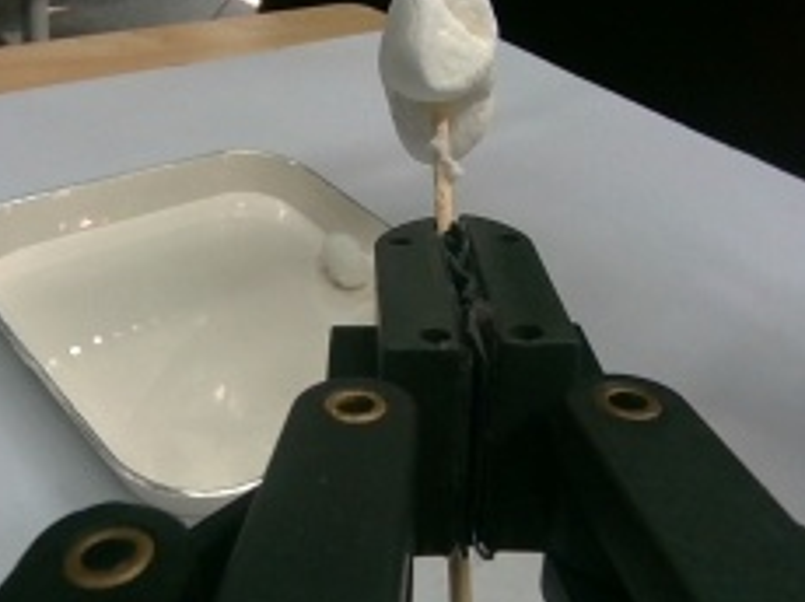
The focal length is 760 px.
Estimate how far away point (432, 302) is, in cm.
9.0
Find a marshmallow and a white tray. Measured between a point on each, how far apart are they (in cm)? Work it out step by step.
Marshmallow: at (439, 43), depth: about 12.9 cm
White tray: at (166, 302), depth: about 27.7 cm
Offset across the image: about 10.2 cm
Depth offset = 27.7 - 12.9 = 14.8 cm
Distance = sqrt(offset across the image^2 + depth offset^2) = sqrt(10.2^2 + 14.8^2) = 18.0 cm
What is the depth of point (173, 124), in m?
0.391
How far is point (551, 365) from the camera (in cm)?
8.0
